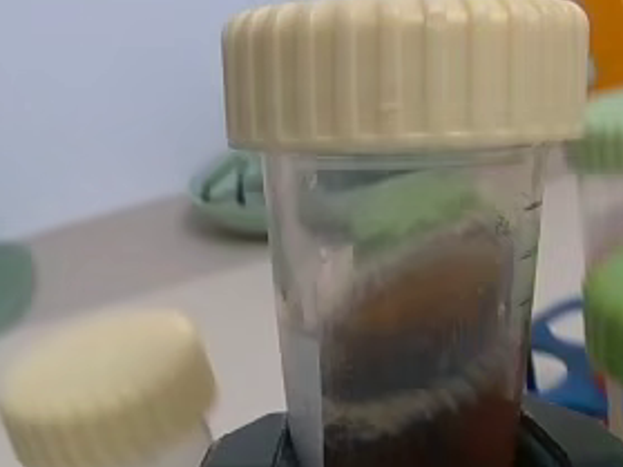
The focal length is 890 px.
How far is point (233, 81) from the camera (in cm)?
7.8
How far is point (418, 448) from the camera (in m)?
0.079
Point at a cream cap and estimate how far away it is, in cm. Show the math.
Location: (106, 392)
Opposite edges: (6, 427), (208, 359)
Size in the image = √((208 - 6)² + (427 - 359)²) = 213 px
Physical size ≈ 3.3 cm
Depth = focal length · physical size / size in the image = 890 · 3.3 / 213 = 13.8 cm
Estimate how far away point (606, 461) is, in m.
0.078
